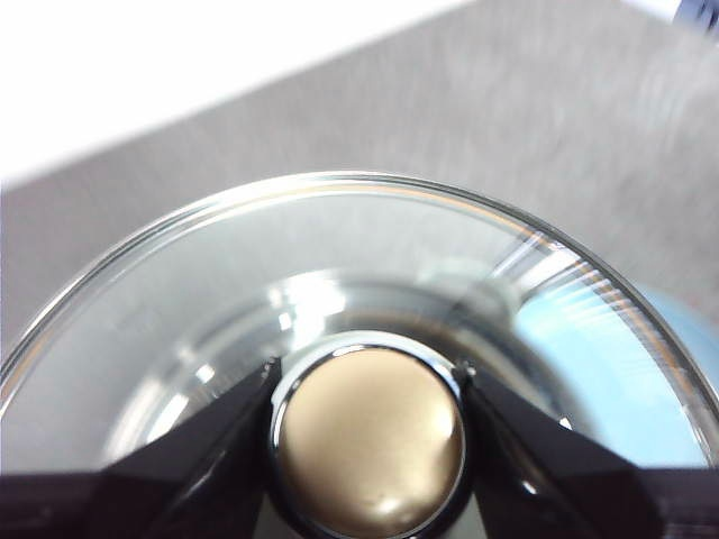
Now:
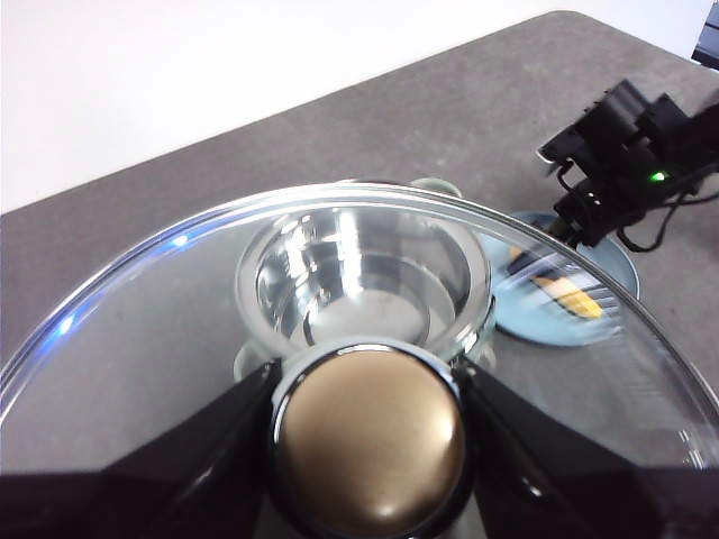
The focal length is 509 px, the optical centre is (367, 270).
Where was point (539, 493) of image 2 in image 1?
on the gripper
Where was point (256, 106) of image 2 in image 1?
[153, 106]
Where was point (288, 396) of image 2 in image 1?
moved
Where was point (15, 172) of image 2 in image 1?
out of view
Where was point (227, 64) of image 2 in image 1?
[99, 46]
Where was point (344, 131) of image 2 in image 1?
[286, 145]
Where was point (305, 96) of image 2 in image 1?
[225, 89]
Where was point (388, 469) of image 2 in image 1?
moved
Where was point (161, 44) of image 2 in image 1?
out of view
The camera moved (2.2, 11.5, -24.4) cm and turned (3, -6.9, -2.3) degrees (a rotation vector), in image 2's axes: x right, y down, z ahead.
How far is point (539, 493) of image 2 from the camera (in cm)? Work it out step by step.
Match in image 1: it moves with the camera, so can't triangulate
Depth by eye ≈ 8.0 cm
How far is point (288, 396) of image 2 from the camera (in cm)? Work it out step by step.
Match in image 1: it moved, so can't triangulate
Depth by eye ≈ 10.4 cm
